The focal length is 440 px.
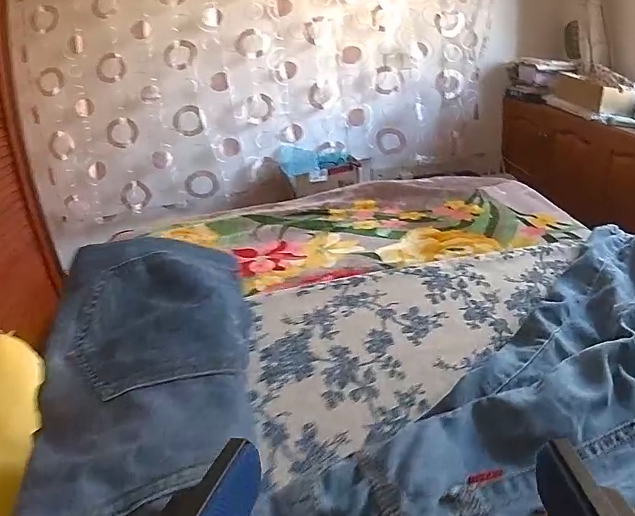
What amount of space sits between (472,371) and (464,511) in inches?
5.05

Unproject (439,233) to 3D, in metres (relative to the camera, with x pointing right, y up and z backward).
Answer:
(0.338, 0.074, -1.216)

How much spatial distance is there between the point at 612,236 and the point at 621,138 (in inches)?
54.74

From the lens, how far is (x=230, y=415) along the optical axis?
263 millimetres

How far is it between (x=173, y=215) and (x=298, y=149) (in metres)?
0.695

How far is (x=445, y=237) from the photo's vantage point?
3.902 ft

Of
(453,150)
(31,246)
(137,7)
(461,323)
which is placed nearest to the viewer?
(461,323)

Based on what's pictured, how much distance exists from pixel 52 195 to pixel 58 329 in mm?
2041

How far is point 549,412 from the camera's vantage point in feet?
0.741

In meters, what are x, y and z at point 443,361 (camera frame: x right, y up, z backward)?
(0.100, -0.082, -0.337)

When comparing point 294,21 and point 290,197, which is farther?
point 290,197

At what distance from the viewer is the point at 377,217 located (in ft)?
4.447

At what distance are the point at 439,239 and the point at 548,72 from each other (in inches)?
54.18

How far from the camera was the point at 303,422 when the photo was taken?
0.986ft

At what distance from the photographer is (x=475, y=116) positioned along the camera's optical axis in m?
2.168

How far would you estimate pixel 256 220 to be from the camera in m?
1.407

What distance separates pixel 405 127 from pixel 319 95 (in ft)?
1.515

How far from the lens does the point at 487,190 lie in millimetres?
1503

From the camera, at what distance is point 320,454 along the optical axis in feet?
0.891

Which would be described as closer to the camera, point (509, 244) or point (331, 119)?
point (509, 244)

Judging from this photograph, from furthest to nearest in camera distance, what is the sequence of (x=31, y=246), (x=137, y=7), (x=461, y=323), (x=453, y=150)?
(x=453, y=150) → (x=137, y=7) → (x=31, y=246) → (x=461, y=323)

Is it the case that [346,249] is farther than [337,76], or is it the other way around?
[337,76]

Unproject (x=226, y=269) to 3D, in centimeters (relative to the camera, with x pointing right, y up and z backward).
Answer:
(-8.9, -1.0, -42.5)
